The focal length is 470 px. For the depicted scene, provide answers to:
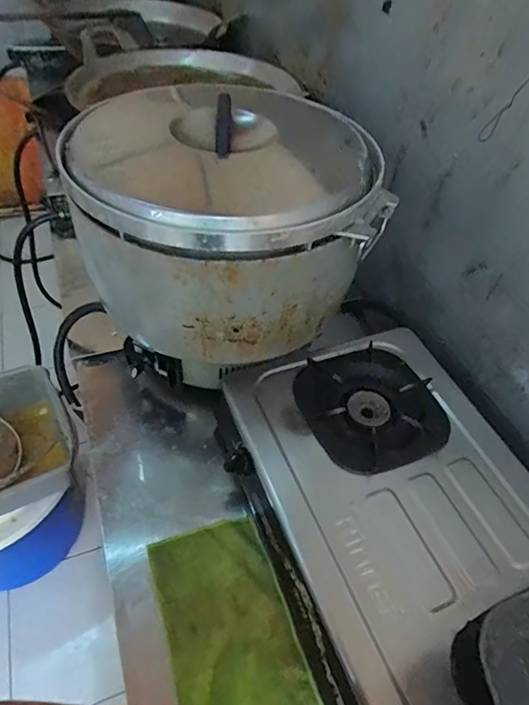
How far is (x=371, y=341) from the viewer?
0.835m

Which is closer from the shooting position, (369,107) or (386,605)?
(386,605)

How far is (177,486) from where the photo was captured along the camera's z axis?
0.775 meters

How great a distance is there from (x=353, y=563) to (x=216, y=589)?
7.88 inches

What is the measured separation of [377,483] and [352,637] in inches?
7.70

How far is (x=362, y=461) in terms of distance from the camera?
2.269 feet

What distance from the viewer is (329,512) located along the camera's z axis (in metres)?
0.642

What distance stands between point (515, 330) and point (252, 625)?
0.575m

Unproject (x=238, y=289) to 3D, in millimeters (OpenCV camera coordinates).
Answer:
(-33, -82, 618)

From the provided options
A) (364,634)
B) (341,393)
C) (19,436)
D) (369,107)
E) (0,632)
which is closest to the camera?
(364,634)

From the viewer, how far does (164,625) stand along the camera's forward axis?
625 millimetres

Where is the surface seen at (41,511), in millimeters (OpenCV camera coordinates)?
(-525, 375, 1120)

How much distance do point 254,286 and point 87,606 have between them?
1214mm

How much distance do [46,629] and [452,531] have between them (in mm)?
1238

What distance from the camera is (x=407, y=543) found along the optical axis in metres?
0.612

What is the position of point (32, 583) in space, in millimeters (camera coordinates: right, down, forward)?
(-672, 671, 1378)

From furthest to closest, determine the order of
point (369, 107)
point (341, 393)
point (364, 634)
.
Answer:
1. point (369, 107)
2. point (341, 393)
3. point (364, 634)

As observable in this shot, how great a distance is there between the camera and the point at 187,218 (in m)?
0.555

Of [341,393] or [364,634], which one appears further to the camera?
[341,393]

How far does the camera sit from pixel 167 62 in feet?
3.927

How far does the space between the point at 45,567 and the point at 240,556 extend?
0.981 meters

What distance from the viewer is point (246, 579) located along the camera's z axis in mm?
667

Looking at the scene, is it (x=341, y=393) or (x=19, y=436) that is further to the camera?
(x=19, y=436)
